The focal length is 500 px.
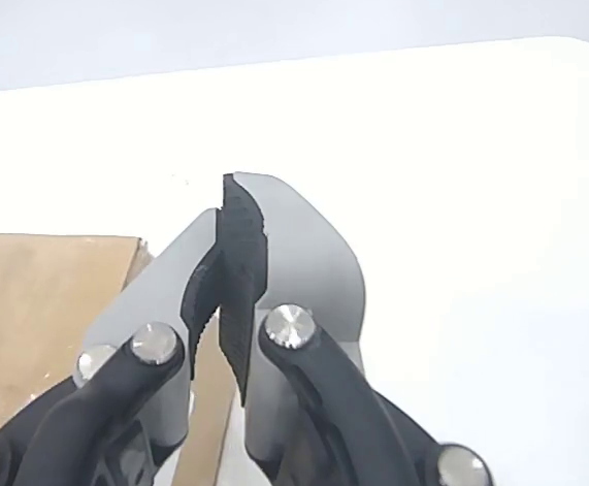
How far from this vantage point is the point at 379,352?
35.4cm

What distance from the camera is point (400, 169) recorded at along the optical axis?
0.420 metres

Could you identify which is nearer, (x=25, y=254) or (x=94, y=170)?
(x=25, y=254)

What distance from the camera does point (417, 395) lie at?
336mm

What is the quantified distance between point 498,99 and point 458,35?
1.024 m

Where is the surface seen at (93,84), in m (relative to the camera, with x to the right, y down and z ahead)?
(-0.263, -0.202, 0.600)

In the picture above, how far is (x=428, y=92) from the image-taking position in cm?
45.1

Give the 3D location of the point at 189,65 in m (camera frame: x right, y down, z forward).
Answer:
(-0.354, -0.571, 1.556)

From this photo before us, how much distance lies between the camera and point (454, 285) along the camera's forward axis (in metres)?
0.365

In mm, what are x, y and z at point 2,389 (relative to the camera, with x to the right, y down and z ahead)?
(-138, 70, 219)

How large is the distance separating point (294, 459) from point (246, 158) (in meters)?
0.401

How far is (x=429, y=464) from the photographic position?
0.075m

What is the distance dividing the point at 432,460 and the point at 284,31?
159.7 centimetres

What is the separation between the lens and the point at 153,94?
55.6cm

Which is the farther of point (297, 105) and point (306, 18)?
point (306, 18)

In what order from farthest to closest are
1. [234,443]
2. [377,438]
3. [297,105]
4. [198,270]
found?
1. [297,105]
2. [234,443]
3. [198,270]
4. [377,438]

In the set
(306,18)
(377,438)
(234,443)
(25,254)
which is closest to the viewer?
(377,438)

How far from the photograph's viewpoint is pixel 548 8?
129.2 centimetres

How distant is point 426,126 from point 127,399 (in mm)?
402

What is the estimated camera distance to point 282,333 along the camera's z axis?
8.5 centimetres

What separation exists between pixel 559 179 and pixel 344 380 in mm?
363

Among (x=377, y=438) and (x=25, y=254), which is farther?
(x=25, y=254)

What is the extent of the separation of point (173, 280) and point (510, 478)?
11.08 inches
